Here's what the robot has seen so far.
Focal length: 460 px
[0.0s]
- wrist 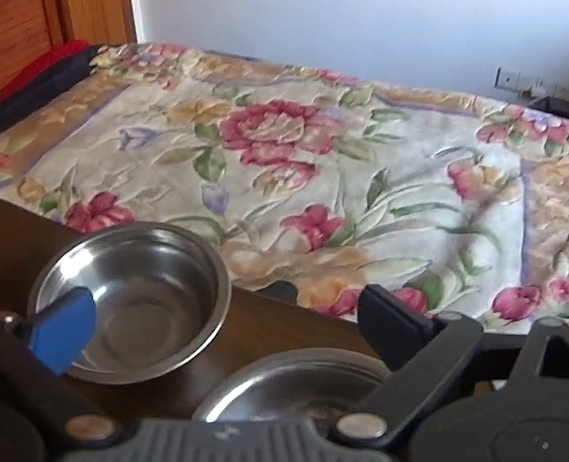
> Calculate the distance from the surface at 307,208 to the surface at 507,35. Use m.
1.34
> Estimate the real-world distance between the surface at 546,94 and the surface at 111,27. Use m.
2.04
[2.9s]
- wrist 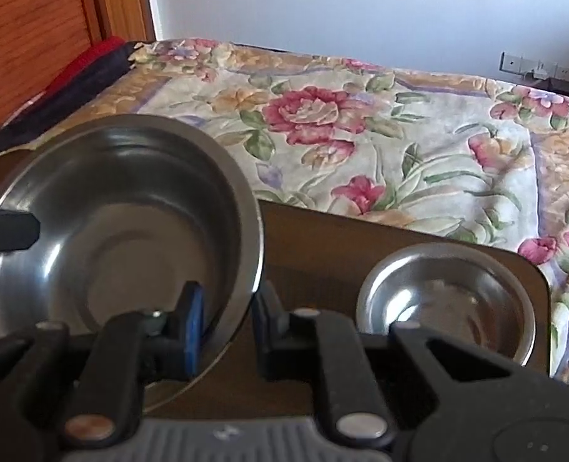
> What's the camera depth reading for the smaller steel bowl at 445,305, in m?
0.34
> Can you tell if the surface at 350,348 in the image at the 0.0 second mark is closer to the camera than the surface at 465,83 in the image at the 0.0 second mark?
Yes.
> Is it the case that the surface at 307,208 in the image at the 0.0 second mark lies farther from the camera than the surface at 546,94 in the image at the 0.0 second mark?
No.
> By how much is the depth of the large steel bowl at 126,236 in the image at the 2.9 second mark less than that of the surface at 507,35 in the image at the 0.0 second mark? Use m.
1.39
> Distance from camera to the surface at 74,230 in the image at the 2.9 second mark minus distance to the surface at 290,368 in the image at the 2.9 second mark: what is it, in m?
0.08
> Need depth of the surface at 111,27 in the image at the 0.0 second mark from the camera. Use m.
2.02
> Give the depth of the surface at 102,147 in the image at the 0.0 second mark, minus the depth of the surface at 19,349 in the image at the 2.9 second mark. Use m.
0.87
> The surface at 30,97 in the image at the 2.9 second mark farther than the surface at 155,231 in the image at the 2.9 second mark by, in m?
0.92
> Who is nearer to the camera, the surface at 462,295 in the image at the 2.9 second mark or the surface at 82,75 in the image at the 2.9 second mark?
surface at 462,295 in the image at the 2.9 second mark
